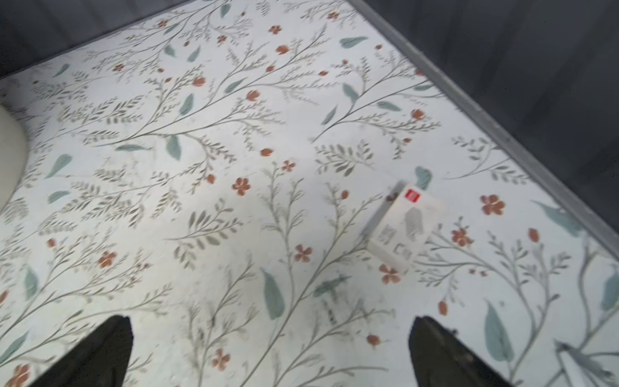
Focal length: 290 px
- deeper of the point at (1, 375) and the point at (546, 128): the point at (546, 128)
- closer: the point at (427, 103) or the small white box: the small white box
